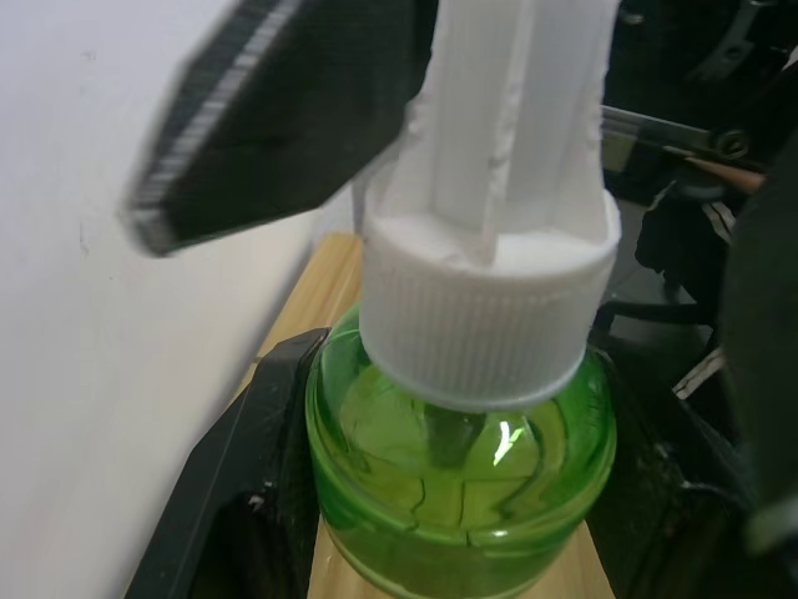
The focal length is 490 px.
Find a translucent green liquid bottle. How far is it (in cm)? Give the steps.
Location: (430, 524)
Edge pixels: (311, 441), (598, 494)
Span in the image = √((598 - 311)² + (494 - 441)²) = 292 px
Physical span ≈ 3.9 cm
Distance = focal length · physical span / span in the image = 490 · 3.9 / 292 = 6.5 cm
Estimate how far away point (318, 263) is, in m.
0.527
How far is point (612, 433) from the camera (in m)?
0.066
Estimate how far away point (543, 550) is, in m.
0.064
